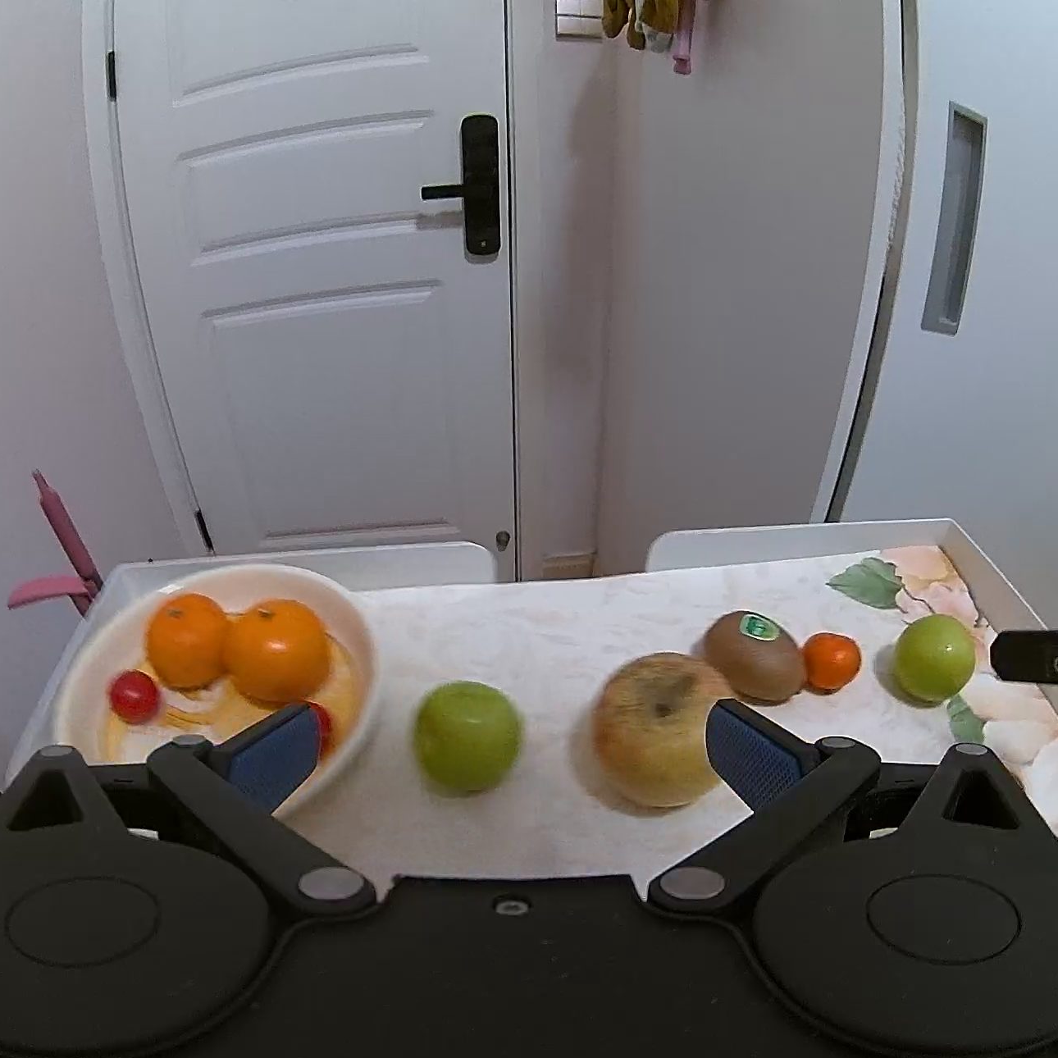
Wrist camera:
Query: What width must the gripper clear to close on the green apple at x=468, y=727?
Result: roughly 5.0 cm
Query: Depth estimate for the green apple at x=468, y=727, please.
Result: roughly 27.4 cm
